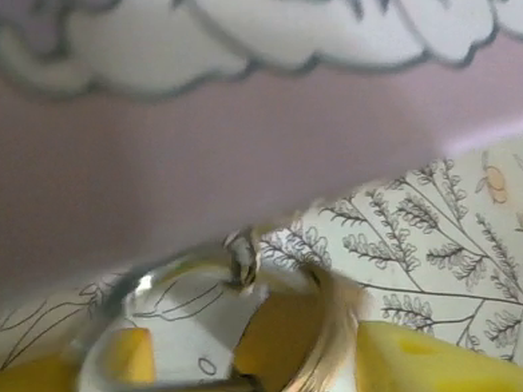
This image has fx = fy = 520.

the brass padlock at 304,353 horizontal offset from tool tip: Right 1.0 centimeters.
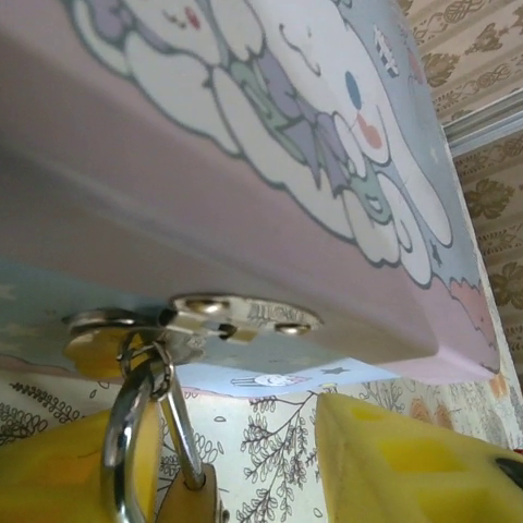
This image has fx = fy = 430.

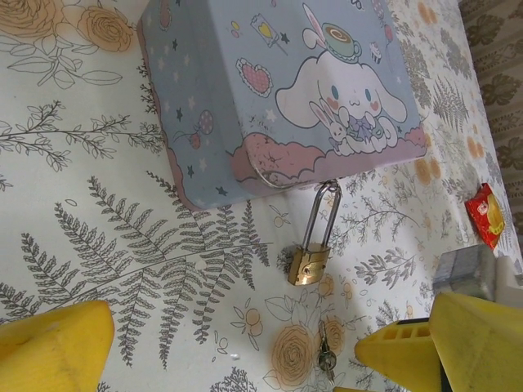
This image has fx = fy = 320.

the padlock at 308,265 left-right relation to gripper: Right.
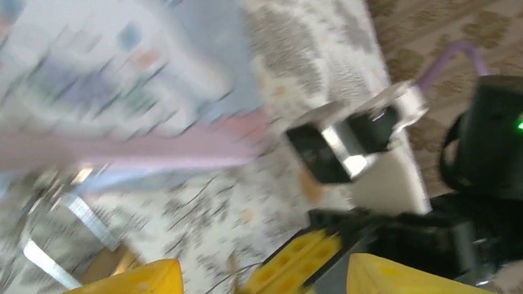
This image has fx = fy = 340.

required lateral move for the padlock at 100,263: Left.
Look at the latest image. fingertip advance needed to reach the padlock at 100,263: 4.5 centimeters.
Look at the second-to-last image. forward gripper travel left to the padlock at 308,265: 10.3 centimeters.
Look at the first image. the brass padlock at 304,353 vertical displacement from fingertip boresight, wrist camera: Down 0.6 centimeters.
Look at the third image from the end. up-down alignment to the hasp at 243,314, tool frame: Up 4.5 centimeters.
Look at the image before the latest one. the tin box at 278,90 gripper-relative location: Right 0.4 centimeters, up 5.2 centimeters, forward 8.3 centimeters.
